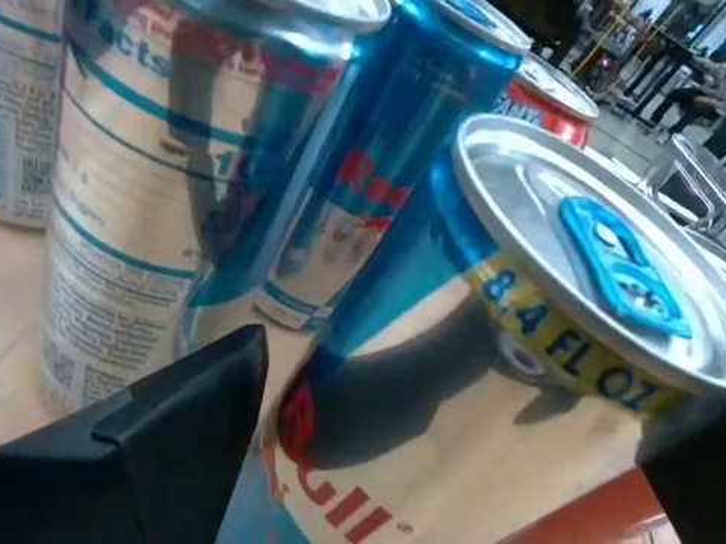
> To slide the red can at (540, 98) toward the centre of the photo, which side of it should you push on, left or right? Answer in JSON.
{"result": "right"}
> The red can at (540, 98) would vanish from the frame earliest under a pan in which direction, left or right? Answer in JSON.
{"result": "left"}
